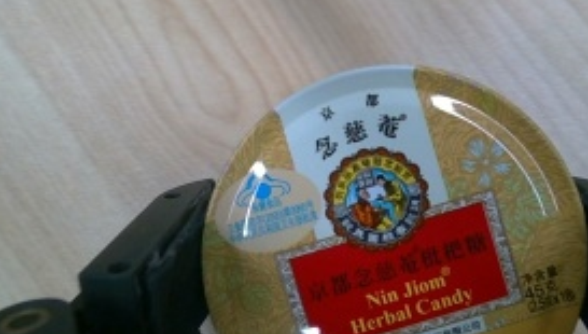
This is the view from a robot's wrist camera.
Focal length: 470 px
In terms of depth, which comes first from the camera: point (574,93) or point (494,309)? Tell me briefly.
Point (494,309), by the look of it.
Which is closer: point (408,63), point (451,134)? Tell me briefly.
Looks like point (451,134).
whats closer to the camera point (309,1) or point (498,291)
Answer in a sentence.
Point (498,291) sits closer.
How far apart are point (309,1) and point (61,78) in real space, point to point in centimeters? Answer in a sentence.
I get 6.4 cm.
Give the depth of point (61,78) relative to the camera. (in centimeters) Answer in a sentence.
Its depth is about 12.2 cm.
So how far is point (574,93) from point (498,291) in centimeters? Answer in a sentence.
I get 6.6 cm.
